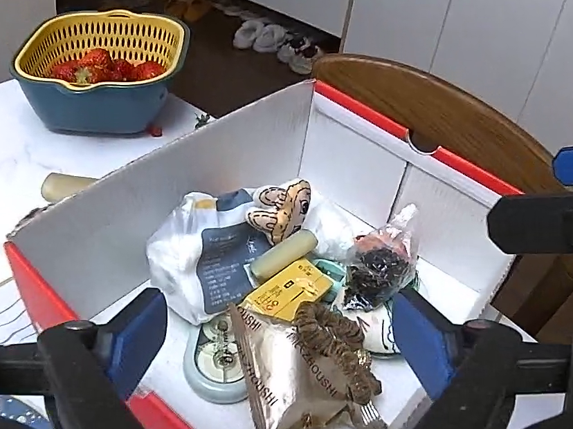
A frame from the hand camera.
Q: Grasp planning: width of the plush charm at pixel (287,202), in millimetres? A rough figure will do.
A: 50 mm
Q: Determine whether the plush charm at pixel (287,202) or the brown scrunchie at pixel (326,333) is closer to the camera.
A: the brown scrunchie
